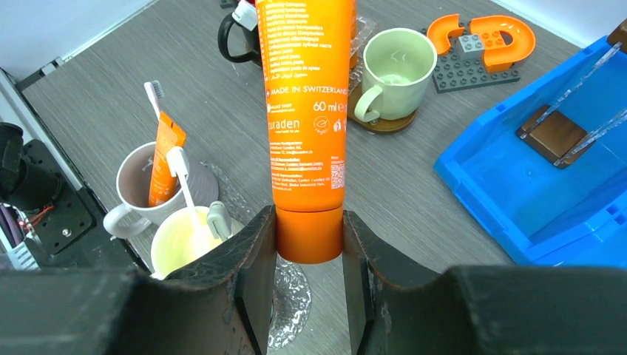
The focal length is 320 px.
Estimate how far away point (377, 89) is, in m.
0.381
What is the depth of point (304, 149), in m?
0.119
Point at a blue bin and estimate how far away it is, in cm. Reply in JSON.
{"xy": [540, 206], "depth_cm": 41.2}
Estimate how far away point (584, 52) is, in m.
0.374
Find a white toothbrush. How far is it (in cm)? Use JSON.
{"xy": [153, 89], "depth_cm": 35.5}
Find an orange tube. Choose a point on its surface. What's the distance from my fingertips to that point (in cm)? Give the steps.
Where the fingertips would meet: pixel (308, 214), depth ≈ 14.9 cm
Orange tube: pixel (303, 25), depth ≈ 11.1 cm
Forward = object depth − fingertip depth = 11.1 − 14.9 = -3.8 cm
Right of the fingertips ≈ -0.1 cm
Down from the fingertips ≈ -7.0 cm
Distance = √(forward² + right² + down²) = √((-3.8)² + (-0.1)² + (-7.0)²) = 8.0 cm
